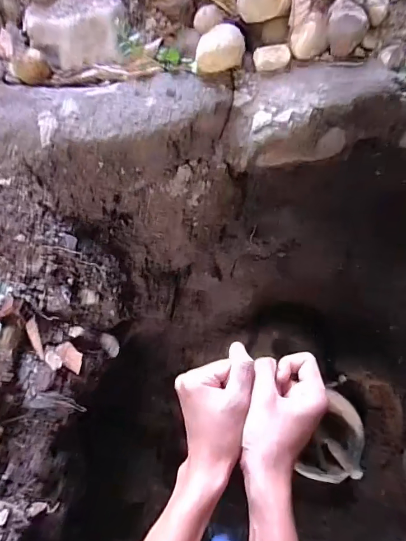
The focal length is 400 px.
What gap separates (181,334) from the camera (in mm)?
1062

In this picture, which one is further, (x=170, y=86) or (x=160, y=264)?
(x=160, y=264)

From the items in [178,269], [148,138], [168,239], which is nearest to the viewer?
[148,138]

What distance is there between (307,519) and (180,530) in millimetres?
1045

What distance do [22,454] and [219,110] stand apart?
23.33 inches

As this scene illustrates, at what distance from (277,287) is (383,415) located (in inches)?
18.81

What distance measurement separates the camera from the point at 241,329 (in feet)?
3.680

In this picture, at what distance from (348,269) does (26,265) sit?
764 millimetres

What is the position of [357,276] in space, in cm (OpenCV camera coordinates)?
(38.9, 1.5, 101.9)

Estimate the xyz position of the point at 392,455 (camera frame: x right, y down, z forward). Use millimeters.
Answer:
(519, 506, 1099)

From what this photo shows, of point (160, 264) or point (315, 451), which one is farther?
point (315, 451)

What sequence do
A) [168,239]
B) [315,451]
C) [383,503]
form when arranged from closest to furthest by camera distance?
[168,239], [383,503], [315,451]

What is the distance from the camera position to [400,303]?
3.157 ft

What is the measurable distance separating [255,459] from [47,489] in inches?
16.07

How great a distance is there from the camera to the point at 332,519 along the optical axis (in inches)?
45.36

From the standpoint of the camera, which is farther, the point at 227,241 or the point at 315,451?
the point at 315,451

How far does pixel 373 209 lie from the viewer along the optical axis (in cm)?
91.8

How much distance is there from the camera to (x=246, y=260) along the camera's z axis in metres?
1.015

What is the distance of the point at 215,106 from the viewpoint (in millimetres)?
600

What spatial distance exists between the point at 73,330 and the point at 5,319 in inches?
4.28

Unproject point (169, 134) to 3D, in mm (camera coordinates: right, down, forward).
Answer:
(-49, -198, 584)

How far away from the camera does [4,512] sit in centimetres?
55.0

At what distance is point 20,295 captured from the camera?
0.585 meters
